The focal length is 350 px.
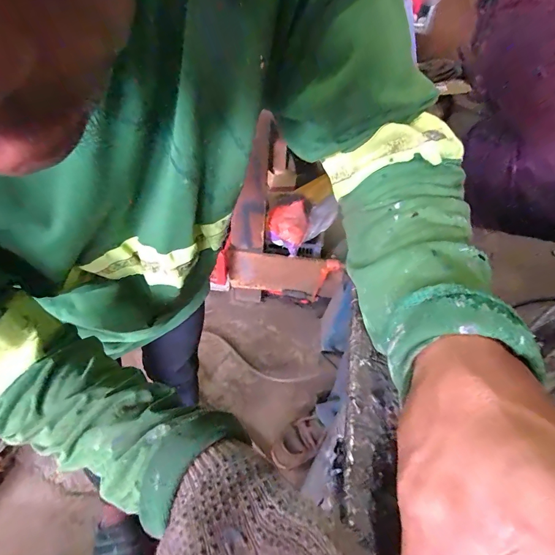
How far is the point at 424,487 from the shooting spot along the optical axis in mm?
121

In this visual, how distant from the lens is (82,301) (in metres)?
0.43

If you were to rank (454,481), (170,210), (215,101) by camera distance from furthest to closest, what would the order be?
(170,210) > (215,101) > (454,481)

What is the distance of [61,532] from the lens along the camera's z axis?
2.796ft

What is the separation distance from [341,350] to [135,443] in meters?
1.12

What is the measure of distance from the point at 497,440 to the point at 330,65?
8.84 inches

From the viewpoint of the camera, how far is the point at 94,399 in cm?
24.6

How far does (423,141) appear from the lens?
238 mm

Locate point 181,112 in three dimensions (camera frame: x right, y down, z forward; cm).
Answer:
(-6.5, -11.1, 23.3)

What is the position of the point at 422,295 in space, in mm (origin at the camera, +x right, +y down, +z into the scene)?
(71, 9, 170)

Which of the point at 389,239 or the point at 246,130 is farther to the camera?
the point at 246,130

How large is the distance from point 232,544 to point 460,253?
0.19 m

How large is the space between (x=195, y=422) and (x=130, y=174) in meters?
0.19

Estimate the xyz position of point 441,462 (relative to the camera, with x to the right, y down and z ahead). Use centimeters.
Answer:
(5.7, 6.5, 12.1)

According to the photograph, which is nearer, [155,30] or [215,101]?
[155,30]

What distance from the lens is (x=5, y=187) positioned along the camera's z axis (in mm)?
209

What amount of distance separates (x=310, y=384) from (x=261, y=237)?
55.3cm

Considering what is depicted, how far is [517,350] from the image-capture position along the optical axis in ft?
0.49

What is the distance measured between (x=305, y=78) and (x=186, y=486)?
0.878 ft

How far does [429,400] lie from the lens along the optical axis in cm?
13.8

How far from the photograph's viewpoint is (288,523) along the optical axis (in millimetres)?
152

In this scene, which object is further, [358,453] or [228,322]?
[228,322]

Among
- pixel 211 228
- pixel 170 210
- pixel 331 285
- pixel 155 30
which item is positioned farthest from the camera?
pixel 331 285
